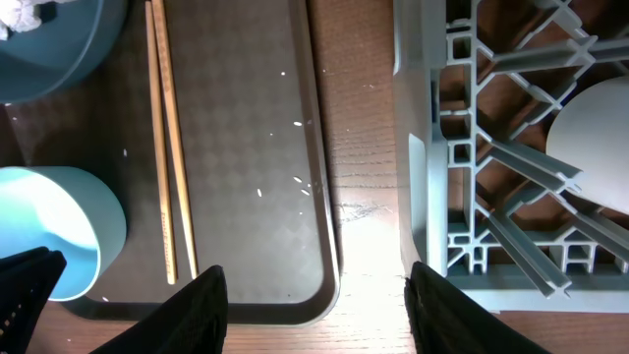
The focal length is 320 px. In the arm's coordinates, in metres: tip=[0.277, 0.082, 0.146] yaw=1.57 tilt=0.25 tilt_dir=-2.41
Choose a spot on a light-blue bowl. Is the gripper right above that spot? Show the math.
Light-blue bowl: at (62, 215)
Going straight down, the gripper lands at: (348, 172)
Offset right in the image ≈ -0.271 m
Offset up in the image ≈ -0.055 m
Image right, in the arm's axes = (cos(yaw), sin(yaw)) = (cos(1.57), sin(1.57)) = (0.001, 1.000)
Image up, in the arm's axes = (-sin(yaw), cos(yaw)) = (-1.000, 0.001)
Move = offset right × image right + offset up × image up = -0.271 × (0.001, 1.000) + (-0.055) × (-1.000, 0.001) = (0.055, -0.271) m
Target = tip + move = (0.277, 0.082) + (0.055, -0.271) = (0.332, -0.189) m
Length of the move = √(0.055² + (-0.271)²) = 0.277 m
Lined up (within 0.02 m)? 0.277 ≥ 0.02, so no
